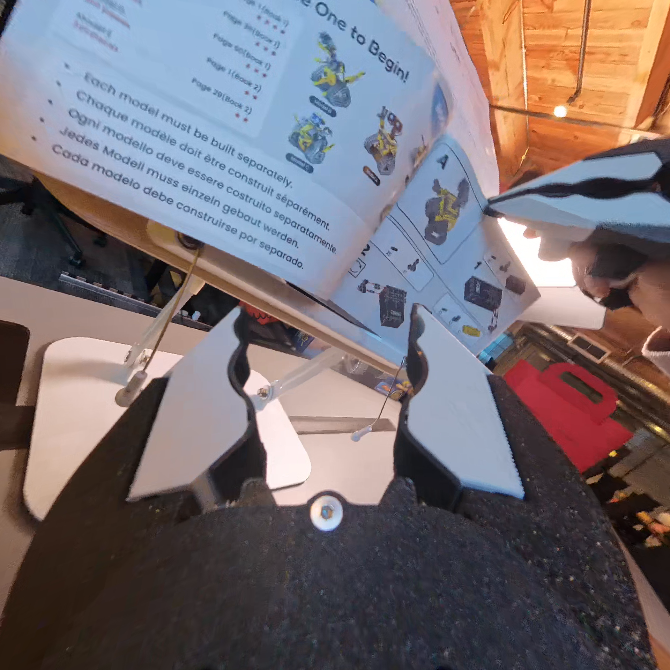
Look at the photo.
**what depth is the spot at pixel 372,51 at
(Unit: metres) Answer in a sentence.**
The spot at pixel 372,51 has a depth from the camera of 0.128 metres.

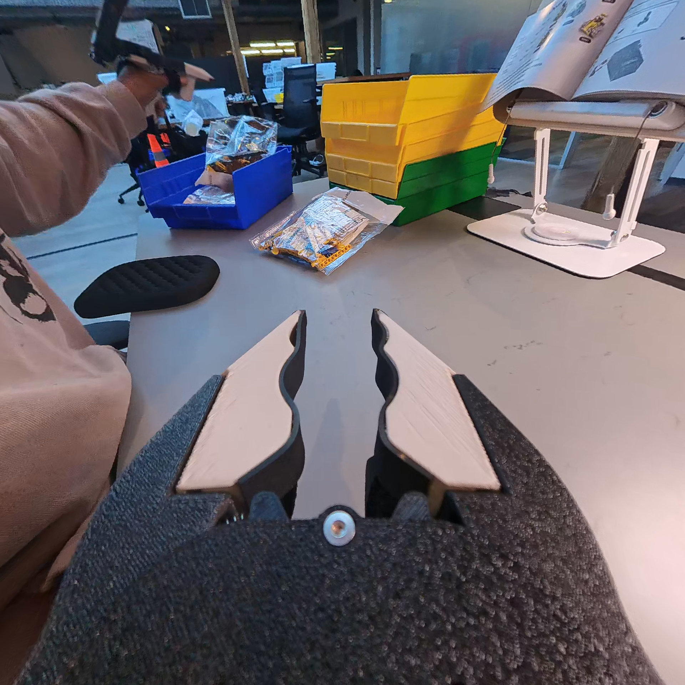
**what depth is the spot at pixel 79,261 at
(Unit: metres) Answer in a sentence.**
The spot at pixel 79,261 has a depth from the camera of 2.309 metres.

